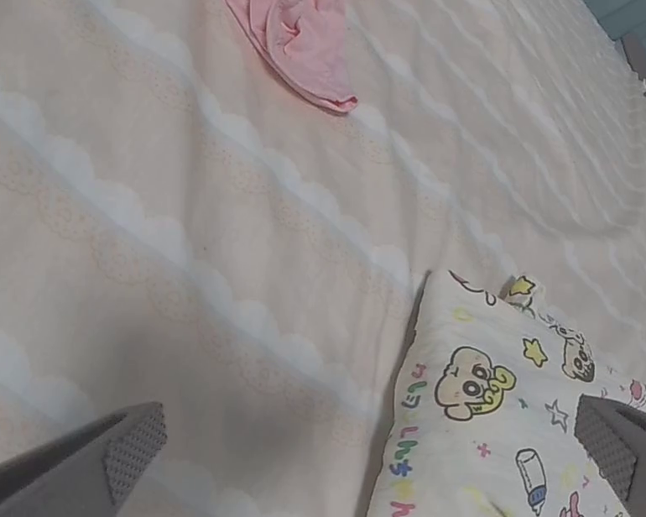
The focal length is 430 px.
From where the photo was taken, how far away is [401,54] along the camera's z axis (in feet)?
1.059

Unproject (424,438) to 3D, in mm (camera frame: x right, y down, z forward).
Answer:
(47, 88, 202)

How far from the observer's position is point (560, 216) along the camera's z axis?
41.6 centimetres

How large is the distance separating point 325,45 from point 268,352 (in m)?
0.194

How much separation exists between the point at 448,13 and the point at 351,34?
17.6 centimetres

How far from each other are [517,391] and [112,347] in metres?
0.202

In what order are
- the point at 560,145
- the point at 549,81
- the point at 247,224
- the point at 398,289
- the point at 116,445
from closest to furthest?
the point at 116,445 < the point at 247,224 < the point at 398,289 < the point at 560,145 < the point at 549,81

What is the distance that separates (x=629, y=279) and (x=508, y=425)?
0.439m

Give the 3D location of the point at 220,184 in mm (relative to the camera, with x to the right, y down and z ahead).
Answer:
(-51, -35, 209)

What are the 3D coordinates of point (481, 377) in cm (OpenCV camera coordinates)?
(8.3, 6.6, 22.3)

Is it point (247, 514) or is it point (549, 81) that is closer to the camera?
point (247, 514)

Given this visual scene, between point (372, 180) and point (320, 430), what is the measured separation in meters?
0.148

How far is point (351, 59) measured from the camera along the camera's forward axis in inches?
11.32

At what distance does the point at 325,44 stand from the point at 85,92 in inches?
6.11

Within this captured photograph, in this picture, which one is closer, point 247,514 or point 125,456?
point 125,456

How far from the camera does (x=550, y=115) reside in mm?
465

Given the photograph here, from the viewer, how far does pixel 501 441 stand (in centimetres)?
20.6

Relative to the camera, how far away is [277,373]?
0.670ft

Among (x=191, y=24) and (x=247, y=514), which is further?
(x=191, y=24)

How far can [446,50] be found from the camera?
37.1 cm

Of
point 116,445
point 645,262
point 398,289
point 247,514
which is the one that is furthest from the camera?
point 645,262

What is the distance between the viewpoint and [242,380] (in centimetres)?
19.3

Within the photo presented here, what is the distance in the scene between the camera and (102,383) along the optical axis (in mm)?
160
